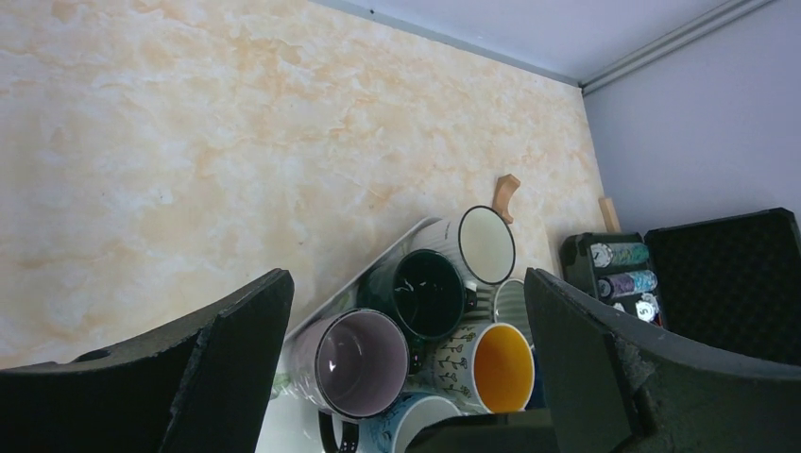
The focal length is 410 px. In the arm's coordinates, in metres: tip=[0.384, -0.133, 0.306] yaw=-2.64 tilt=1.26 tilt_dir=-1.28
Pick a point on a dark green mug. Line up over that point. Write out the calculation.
Dark green mug: pixel (413, 288)
Going straight down, the gripper lands at: (230, 330)
Offset right in the image ≈ 0.190 m
Offset up in the image ≈ 0.057 m
Image right, in the arm's axes = (cos(yaw), sin(yaw)) = (cos(-2.64), sin(-2.64)) = (-0.877, -0.481)
Image up, in the arm's axes = (-sin(yaw), cos(yaw)) = (0.481, -0.877)
Move = offset right * image right + offset up * image up = 0.190 * (-0.877, -0.481) + 0.057 * (0.481, -0.877) = (-0.139, -0.141) m
New position = tip + move = (0.384, -0.133) + (-0.139, -0.141) = (0.245, -0.274) m
Length of the move = sqrt((-0.139)^2 + (-0.141)^2) = 0.198 m
Lined up to begin with (within 0.02 m)? 0.198 >= 0.02, so no
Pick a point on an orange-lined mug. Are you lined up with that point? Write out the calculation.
Orange-lined mug: pixel (457, 368)
Going straight down, the gripper lands at: (230, 330)
Offset right in the image ≈ 0.179 m
Offset up in the image ≈ -0.032 m
Image right, in the arm's axes = (cos(yaw), sin(yaw)) = (cos(-2.64), sin(-2.64)) = (-0.877, -0.481)
Image up, in the arm's axes = (-sin(yaw), cos(yaw)) = (0.481, -0.877)
Move = offset right * image right + offset up * image up = 0.179 * (-0.877, -0.481) + (-0.032) * (0.481, -0.877) = (-0.172, -0.058) m
New position = tip + move = (0.384, -0.133) + (-0.172, -0.058) = (0.212, -0.191) m
Length of the move = sqrt((-0.172)^2 + (-0.058)^2) = 0.182 m
Lined up (within 0.02 m)? 0.182 >= 0.02, so no
